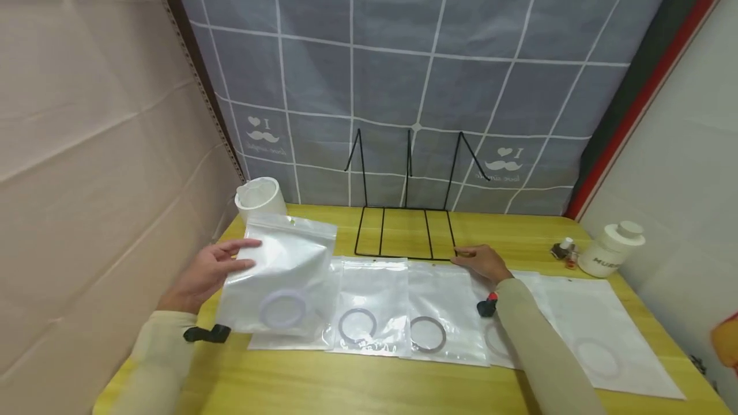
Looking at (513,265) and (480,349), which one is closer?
(480,349)

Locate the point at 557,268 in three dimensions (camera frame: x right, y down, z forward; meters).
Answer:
(0.429, 0.159, 0.617)

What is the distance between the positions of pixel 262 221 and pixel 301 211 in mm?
350

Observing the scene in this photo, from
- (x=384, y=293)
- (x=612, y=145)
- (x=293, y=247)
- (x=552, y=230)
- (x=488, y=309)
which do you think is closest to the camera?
(x=293, y=247)

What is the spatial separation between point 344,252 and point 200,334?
0.34 m

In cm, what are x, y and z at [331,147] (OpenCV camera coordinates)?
(-10.2, -17.3, 70.1)

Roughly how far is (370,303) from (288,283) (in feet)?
0.62

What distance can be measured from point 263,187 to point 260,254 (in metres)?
0.32

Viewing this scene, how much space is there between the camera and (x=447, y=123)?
0.60m

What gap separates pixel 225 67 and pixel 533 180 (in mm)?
807

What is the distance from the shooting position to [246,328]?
18.13 inches

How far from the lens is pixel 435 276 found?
2.001 feet

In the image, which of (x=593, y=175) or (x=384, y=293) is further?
(x=593, y=175)

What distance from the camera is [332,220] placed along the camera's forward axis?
77.1 cm

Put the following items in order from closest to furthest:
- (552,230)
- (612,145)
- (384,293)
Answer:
(384,293), (612,145), (552,230)

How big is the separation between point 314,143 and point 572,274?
0.70m

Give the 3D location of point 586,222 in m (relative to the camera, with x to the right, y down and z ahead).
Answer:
(0.574, 0.047, 0.714)

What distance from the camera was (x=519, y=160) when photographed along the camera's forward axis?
2.160 feet

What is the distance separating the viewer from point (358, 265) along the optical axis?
64.1 centimetres

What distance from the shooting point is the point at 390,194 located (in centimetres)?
78.7

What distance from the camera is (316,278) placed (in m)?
0.48

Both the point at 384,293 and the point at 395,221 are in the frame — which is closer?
the point at 384,293

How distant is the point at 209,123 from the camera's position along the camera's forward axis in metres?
0.80
